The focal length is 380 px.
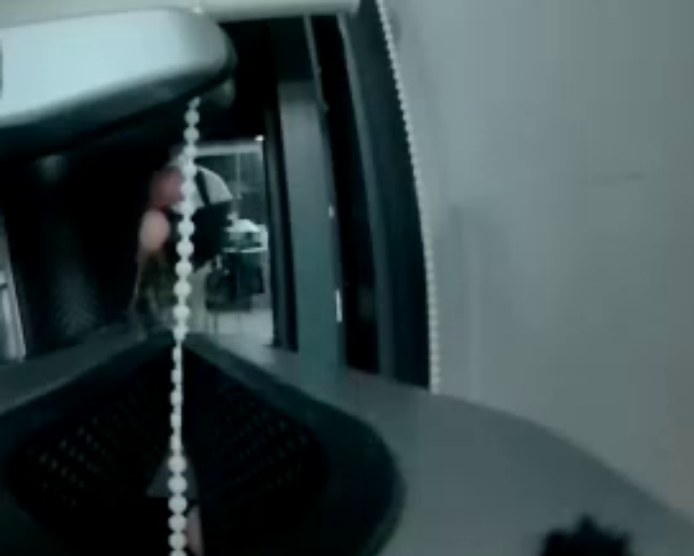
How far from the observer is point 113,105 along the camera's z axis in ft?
0.241

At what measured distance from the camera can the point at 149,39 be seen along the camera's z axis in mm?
73

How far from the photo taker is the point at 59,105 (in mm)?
62

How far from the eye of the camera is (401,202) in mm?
270

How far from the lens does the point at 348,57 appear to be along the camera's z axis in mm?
252

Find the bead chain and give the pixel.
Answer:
(187,230)

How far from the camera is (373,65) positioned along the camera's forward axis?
0.836 feet
